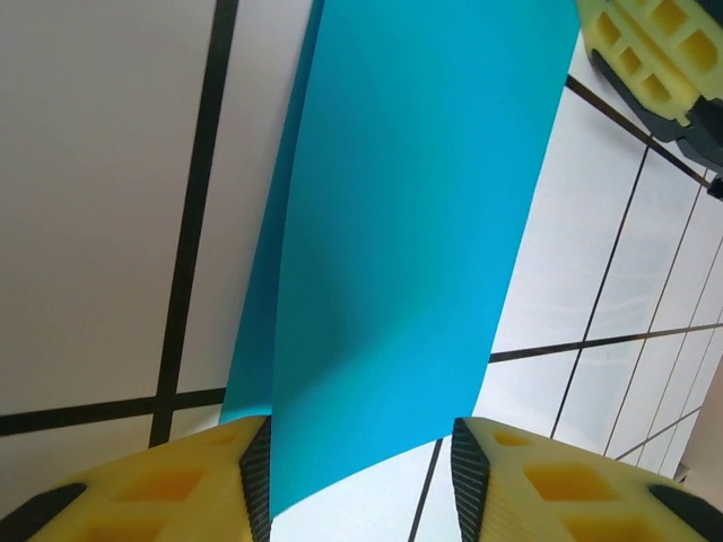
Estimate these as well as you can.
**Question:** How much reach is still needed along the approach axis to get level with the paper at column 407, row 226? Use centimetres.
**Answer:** approximately 4.3 cm

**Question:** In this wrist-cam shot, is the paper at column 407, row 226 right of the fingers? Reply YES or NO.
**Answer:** YES

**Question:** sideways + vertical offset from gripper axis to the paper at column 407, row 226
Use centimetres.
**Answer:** right: 1.1 cm, up: 3.1 cm

